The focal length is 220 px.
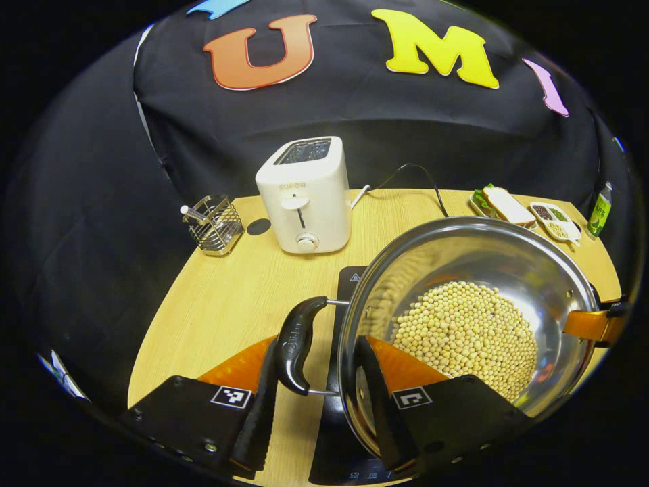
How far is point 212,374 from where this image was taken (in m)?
0.08

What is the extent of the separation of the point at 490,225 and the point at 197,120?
68.6cm

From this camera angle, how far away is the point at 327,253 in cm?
35.1

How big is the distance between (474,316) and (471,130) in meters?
0.55

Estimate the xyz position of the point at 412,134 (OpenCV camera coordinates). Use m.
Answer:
(0.218, -0.312, 0.449)

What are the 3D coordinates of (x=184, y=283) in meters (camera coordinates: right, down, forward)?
(-0.254, 0.082, 0.327)

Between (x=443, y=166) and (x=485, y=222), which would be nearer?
(x=485, y=222)

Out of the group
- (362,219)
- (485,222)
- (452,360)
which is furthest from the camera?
(362,219)

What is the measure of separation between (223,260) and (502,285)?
0.43m

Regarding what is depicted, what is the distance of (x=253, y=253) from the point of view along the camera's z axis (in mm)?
371

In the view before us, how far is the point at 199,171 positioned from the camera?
54.6 cm

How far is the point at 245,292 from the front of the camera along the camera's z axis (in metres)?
0.30

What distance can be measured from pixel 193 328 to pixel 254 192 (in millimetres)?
465

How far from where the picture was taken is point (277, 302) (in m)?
0.29

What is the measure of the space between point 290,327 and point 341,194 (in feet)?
0.69

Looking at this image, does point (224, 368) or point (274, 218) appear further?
point (274, 218)

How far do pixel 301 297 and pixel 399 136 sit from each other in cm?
47.8

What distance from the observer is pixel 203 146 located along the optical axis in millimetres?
489

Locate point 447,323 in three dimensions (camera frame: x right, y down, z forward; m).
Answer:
(0.120, 0.089, 0.174)

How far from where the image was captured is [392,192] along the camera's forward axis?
483 millimetres

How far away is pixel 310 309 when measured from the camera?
139 millimetres

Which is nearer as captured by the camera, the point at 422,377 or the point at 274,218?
the point at 422,377

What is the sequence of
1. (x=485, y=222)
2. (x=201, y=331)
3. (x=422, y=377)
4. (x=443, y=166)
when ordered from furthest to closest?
(x=443, y=166), (x=201, y=331), (x=485, y=222), (x=422, y=377)
